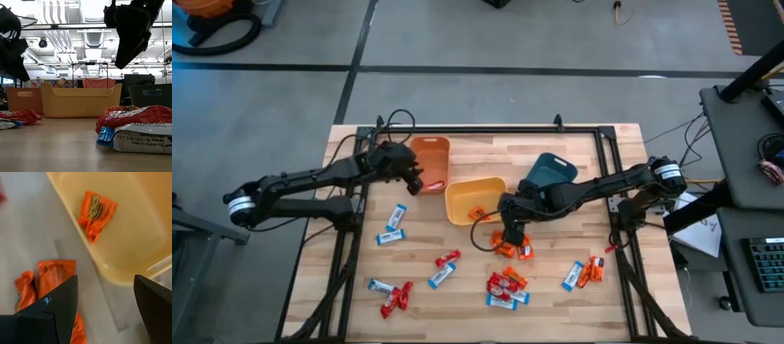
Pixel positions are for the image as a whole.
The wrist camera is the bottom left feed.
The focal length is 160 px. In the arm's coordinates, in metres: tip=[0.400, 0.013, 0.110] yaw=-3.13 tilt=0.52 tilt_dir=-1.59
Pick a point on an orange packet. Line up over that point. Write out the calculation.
Orange packet: at (95, 213)
Where the gripper would land: (101, 283)
Error right in the picture ≈ -0.009 m
Error up in the picture ≈ 0.096 m
Picture right, in the arm's axes = (cos(yaw), sin(yaw)) = (cos(-3.13), sin(-3.13)) = (-1.000, -0.012)
Picture up, in the arm's axes = (-sin(yaw), cos(yaw)) = (0.012, -1.000)
Move = error right × picture right + error up × picture up = -0.009 × (-1.000, -0.012) + 0.096 × (0.012, -1.000) = (0.010, -0.096) m
New position = tip + move = (0.400, 0.013) + (0.010, -0.096) = (0.410, -0.083) m
Length of the move = √(0.010² + (-0.096)²) = 0.097 m
Already lined up (within 0.02 m)? 0.097 ≥ 0.02, so no
